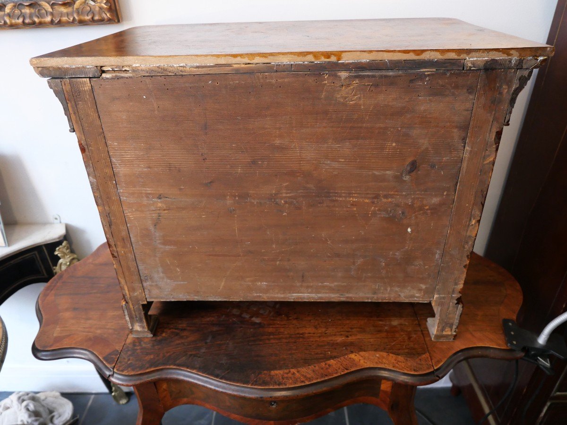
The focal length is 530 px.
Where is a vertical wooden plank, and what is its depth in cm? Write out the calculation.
Location: (470, 196)
Edge pixels: (439, 339), (500, 70)
Apparent span = sqrt((500 - 439)^2 + (339 - 70)^2) = 276 px
Actual span ≈ 42.0 cm
Depth = focal length * actual span / apparent span = 530 * 42.0 / 276 = 80.7 cm
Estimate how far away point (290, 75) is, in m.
0.733
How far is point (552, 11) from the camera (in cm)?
109.8
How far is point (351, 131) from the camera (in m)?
0.767
